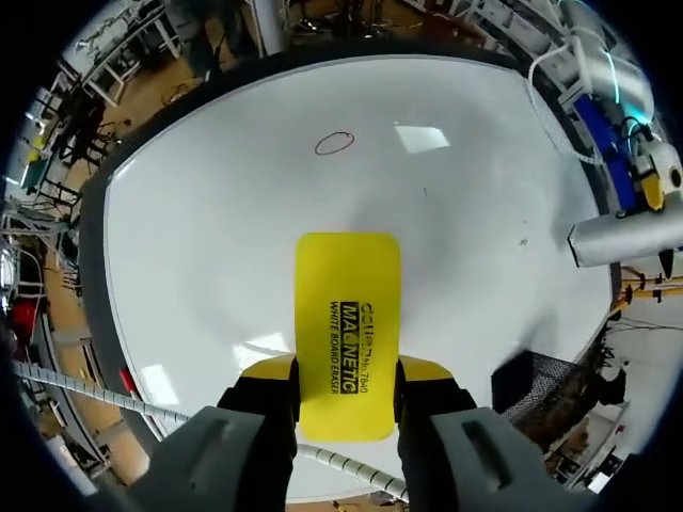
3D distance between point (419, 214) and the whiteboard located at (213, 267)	8 inches
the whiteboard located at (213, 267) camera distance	8 inches
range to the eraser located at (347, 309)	4 inches
